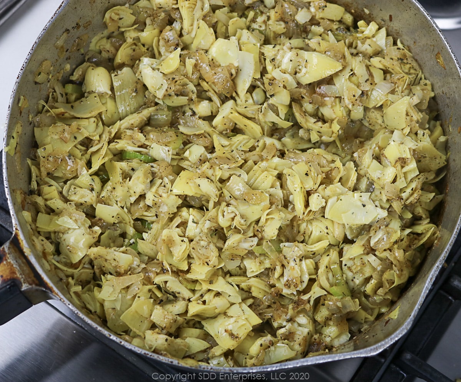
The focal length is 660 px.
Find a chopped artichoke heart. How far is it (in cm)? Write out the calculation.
Position in the image: (353, 209)
Endpoints: (325, 207), (387, 211)
Apparent span = √((387 - 325)² + (211 - 207)²) = 62 px
True span ≈ 3.9 cm
Distance = focal length × true span / apparent span = 660 × 3.9 / 62 = 41.5 cm
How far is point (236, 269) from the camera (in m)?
0.42
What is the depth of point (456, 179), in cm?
41.4
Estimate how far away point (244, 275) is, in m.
0.42
